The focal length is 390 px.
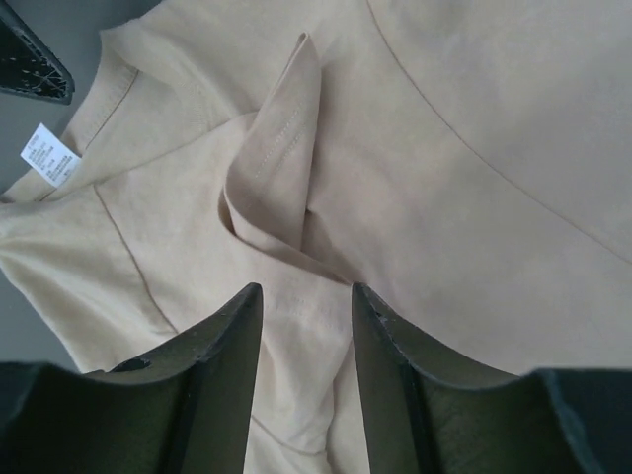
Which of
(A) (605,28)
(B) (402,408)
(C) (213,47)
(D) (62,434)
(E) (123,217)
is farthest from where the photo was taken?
(E) (123,217)

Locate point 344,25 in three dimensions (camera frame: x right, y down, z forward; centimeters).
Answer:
(1.3, -10.1, 18.1)

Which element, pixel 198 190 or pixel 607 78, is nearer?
pixel 607 78

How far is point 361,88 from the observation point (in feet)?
0.60

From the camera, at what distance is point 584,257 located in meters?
0.16

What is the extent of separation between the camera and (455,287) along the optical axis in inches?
7.06

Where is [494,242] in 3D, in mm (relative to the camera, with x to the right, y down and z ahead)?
(79, 1, 171)

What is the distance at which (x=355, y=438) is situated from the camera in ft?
0.67

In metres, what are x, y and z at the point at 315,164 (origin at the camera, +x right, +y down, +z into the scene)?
(0.000, -0.038, 0.194)

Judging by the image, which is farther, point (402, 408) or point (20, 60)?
point (20, 60)

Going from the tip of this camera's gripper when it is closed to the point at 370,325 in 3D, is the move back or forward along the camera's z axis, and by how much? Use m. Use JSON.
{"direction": "back", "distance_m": 0.043}

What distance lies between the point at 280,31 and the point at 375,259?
0.403ft

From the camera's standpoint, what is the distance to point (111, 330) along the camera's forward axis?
0.25m

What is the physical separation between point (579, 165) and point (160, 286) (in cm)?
22.2

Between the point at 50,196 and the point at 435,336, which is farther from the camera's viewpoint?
the point at 50,196

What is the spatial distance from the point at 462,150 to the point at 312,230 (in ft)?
0.26

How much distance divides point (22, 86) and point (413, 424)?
0.658ft

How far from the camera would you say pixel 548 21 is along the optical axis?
6.04 inches

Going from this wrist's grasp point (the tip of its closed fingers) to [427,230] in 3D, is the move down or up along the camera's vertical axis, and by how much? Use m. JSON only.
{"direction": "up", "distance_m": 0.025}

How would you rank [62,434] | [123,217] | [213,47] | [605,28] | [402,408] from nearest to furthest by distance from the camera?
[62,434] → [402,408] → [605,28] → [213,47] → [123,217]

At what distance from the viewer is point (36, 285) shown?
9.77 inches

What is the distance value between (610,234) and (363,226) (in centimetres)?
10.3

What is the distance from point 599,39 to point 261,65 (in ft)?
0.48

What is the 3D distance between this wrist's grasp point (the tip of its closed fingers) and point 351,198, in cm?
6.1

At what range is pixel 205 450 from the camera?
0.07 meters

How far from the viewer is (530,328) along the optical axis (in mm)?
171

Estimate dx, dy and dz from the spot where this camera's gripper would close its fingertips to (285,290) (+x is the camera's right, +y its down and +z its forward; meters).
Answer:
(-0.011, 0.005, 0.043)
